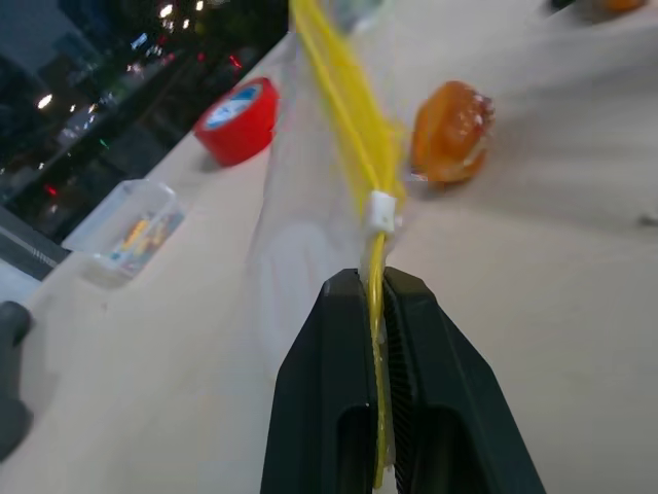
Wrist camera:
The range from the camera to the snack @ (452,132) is 9 inches.
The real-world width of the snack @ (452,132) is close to 2 inches.
